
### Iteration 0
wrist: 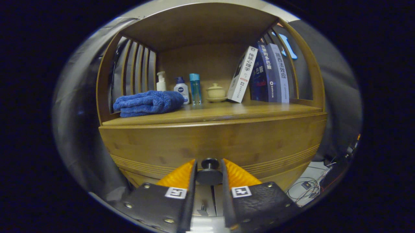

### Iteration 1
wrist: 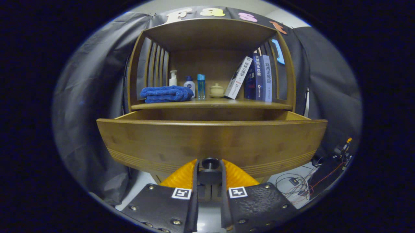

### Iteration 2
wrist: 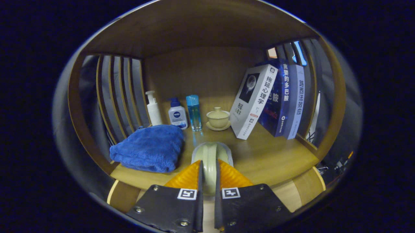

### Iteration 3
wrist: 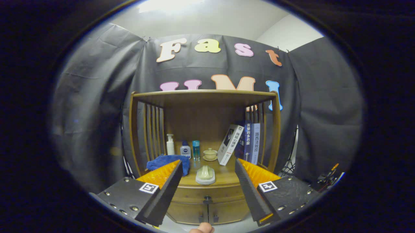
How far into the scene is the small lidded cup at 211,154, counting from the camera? 56.0 cm
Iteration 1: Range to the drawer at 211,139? 14.4 cm
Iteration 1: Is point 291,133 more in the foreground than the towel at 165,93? yes
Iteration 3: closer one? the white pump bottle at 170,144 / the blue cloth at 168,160 the blue cloth
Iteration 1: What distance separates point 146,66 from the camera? 32.7 cm
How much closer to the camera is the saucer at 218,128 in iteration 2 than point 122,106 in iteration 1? 23.2 cm
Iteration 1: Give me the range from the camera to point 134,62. 23.9 cm
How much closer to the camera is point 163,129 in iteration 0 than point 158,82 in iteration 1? 33.0 cm
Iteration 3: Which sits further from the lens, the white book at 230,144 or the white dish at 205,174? the white book
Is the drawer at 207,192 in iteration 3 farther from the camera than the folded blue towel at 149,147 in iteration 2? yes
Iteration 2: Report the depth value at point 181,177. 9.0 cm
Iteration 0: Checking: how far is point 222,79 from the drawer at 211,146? 42.0 cm
